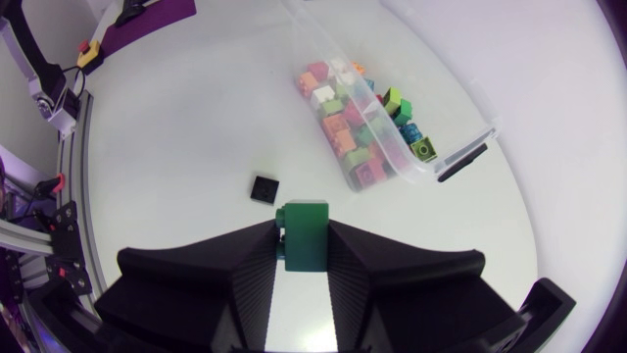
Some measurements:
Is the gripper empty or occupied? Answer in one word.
Occupied
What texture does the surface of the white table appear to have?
Smooth and plain
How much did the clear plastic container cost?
The photo can't show what the container cost.
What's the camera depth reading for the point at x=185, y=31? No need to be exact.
Approx. 42 centimetres.
